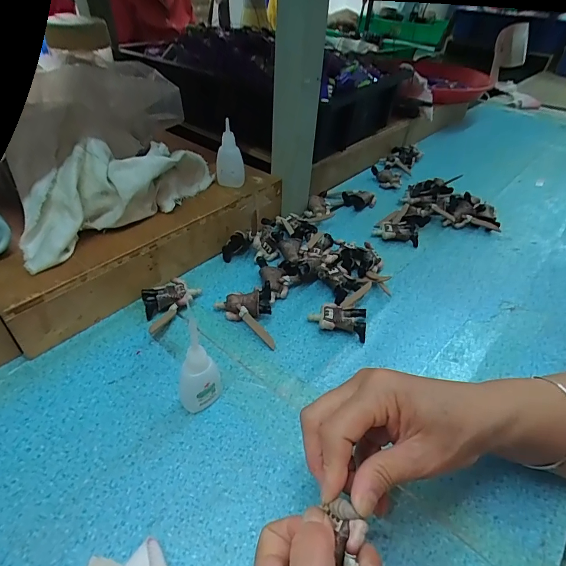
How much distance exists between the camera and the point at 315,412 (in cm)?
24.2

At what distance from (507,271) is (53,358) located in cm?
52.6

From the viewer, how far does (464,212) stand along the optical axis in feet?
1.833

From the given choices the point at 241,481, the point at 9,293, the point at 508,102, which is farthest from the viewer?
the point at 508,102

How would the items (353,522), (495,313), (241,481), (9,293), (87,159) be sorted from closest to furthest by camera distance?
(353,522) < (241,481) < (9,293) < (87,159) < (495,313)

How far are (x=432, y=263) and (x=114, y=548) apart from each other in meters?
0.438

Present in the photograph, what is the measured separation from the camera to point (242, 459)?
0.291 metres

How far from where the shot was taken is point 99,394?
32.3 cm

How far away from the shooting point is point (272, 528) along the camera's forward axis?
23.8 cm

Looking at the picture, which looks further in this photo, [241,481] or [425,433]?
[241,481]

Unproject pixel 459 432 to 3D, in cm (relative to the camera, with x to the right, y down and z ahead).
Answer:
(10.1, 8.6, 21.9)

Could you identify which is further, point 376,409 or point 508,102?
point 508,102

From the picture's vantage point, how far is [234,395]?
1.090 ft

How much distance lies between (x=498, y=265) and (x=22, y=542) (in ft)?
1.807

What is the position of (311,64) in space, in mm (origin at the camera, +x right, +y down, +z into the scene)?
(31, -237, 414)

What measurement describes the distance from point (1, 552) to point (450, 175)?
95.4 centimetres

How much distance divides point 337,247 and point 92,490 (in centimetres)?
35.4

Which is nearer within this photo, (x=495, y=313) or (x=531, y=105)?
(x=495, y=313)

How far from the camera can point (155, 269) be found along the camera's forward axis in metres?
0.417

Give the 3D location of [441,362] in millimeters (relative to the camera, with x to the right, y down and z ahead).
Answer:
(154, 78, 374)

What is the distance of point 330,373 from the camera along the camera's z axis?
35.5 centimetres

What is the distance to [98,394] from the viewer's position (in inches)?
12.73

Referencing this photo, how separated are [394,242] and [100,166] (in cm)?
36.6
